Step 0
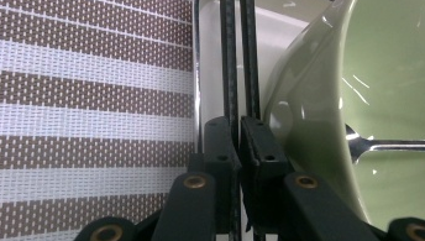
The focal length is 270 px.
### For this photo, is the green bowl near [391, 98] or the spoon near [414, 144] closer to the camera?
The spoon.

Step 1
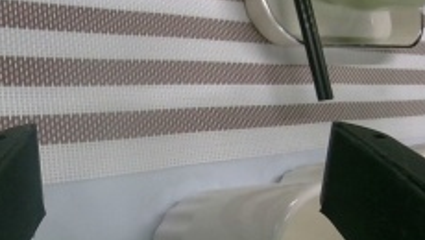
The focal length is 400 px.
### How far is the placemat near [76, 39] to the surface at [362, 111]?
About 18.7 cm.

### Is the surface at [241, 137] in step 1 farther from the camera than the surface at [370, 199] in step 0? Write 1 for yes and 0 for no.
1

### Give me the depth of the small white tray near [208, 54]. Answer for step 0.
About 13.3 cm.

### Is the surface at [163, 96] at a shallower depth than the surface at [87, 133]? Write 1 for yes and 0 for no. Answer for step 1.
0

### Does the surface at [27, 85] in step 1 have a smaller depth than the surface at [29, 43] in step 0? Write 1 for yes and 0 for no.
0

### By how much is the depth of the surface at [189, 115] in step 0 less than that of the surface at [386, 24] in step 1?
17.2 cm.

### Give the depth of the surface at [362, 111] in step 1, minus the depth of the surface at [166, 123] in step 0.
14.9 cm.

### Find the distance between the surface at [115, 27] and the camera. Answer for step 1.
About 16.8 cm.

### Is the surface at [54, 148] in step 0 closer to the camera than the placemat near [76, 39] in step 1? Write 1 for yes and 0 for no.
1

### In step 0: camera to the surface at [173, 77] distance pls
About 12.4 cm.

